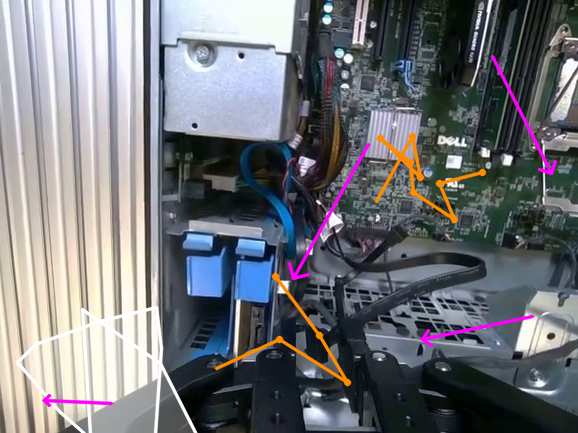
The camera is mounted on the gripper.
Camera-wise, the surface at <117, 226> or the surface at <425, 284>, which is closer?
The surface at <425, 284>.
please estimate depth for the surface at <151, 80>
181 millimeters.
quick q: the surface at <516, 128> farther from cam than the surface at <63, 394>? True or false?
False.
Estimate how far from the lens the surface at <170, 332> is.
251 millimeters.
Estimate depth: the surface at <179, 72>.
183 millimeters.
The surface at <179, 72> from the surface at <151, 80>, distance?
15 millimeters.
